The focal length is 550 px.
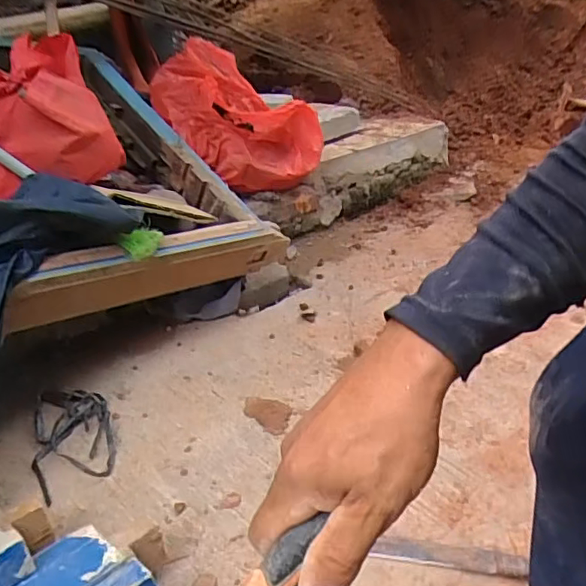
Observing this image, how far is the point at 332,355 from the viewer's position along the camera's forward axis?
107.6 centimetres

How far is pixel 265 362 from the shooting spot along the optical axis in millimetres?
1048

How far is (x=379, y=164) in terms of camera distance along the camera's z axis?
6.007 feet

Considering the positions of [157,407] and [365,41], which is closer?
[157,407]

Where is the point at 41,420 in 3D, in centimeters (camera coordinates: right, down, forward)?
(-41.0, 20.8, 90.5)

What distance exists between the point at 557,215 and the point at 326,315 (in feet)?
2.991

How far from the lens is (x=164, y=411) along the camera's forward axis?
0.928 m

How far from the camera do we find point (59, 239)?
34.67 inches

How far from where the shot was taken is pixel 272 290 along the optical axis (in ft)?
4.243

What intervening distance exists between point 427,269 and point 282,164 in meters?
0.468

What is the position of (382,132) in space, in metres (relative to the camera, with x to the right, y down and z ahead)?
(0.328, -0.587, 2.026)

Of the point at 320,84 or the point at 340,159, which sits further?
the point at 320,84

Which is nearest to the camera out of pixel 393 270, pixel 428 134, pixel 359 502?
pixel 359 502

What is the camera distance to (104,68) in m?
1.362

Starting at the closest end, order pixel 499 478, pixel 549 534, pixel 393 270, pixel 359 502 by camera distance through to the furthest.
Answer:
1. pixel 359 502
2. pixel 549 534
3. pixel 499 478
4. pixel 393 270

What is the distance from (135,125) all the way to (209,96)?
0.192m

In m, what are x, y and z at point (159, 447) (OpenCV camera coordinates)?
(-0.206, 0.238, 0.855)

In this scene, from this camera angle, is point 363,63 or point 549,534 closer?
point 549,534

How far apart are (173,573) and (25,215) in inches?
21.33

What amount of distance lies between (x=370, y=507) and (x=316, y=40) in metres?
2.653

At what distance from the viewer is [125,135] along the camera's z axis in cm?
134.0

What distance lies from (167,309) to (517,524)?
0.754m

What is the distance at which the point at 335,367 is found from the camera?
3.414ft
